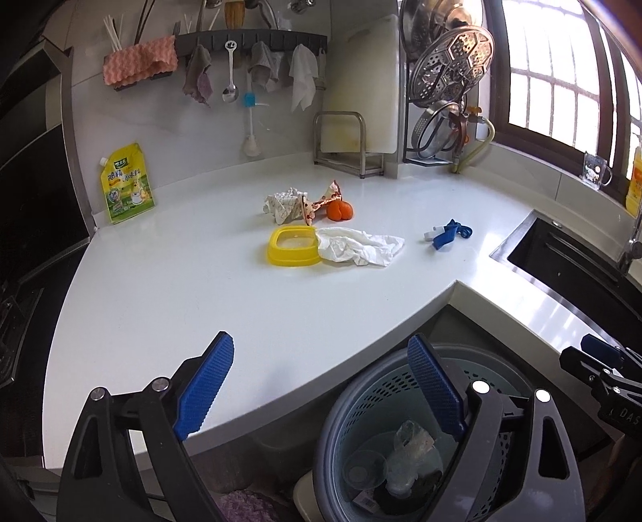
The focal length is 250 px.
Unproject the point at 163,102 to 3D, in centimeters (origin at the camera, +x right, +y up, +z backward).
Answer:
(-38.0, 40.0, -40.0)

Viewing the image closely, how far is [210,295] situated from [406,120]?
1.921 feet

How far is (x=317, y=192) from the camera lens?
48.8 cm

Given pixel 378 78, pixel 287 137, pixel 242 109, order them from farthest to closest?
1. pixel 287 137
2. pixel 242 109
3. pixel 378 78

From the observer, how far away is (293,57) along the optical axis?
0.460 metres

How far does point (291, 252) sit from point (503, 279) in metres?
0.268

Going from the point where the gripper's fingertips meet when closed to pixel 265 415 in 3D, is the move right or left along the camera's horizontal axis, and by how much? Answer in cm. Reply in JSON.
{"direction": "left", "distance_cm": 4.2}

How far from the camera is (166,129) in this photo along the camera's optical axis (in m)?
0.442

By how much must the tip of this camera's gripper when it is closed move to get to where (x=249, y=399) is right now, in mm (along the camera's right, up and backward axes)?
(-50, -57, -20)

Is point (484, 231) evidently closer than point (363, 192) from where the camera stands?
Yes

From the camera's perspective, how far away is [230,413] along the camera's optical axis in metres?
0.140

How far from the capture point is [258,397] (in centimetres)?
15.2

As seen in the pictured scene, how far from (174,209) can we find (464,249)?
22.16 inches

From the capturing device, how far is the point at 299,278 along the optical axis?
0.263m

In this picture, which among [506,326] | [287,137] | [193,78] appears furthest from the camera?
[287,137]

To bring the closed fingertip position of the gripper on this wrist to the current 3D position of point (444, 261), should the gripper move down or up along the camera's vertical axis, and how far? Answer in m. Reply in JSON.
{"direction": "up", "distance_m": 0.044}

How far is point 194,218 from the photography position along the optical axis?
414mm

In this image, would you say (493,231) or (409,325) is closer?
(409,325)

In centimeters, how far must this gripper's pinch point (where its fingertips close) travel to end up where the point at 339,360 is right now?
6.2

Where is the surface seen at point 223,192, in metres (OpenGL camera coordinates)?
(-0.230, 0.178, -0.527)

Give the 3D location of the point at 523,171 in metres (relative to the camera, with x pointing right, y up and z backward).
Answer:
(0.614, 0.296, -0.518)

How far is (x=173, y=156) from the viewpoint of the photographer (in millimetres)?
489

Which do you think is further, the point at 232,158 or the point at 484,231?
the point at 232,158

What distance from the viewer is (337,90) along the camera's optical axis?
1.798 ft

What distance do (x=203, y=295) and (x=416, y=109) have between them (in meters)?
0.624

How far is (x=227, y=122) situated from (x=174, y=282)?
482mm

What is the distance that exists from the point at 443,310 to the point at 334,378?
7.21 inches
